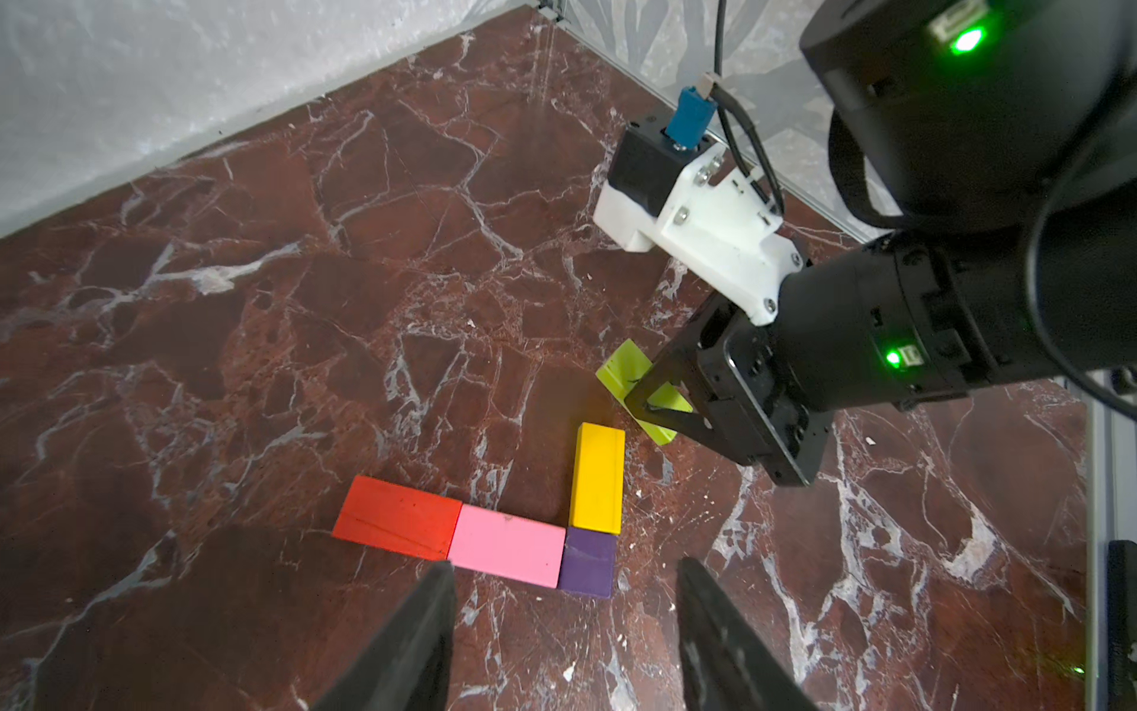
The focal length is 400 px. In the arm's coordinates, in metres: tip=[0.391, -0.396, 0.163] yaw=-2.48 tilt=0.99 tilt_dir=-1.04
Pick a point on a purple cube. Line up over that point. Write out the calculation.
Purple cube: pixel (588, 563)
Going straight down, the gripper lands at: (517, 585)
Offset right in the image ~ 0.039 m
Offset up in the image ~ 0.010 m
Image right, in the arm's axes = (cos(yaw), sin(yaw)) = (cos(-2.48), sin(-2.48)) = (-0.789, -0.614)
Image up, in the arm's axes = (-sin(yaw), cos(yaw)) = (0.614, -0.789)
Move = offset right * image right + offset up * image up = 0.039 * (-0.789, -0.614) + 0.010 * (0.614, -0.789) = (-0.025, -0.032) m
Goal = tip + move = (0.391, -0.396) + (-0.025, -0.032) = (0.366, -0.428) m
Distance to move = sqrt((-0.025)**2 + (-0.032)**2) = 0.041 m
Lined up to begin with (within 0.02 m)? 0.041 >= 0.02, so no
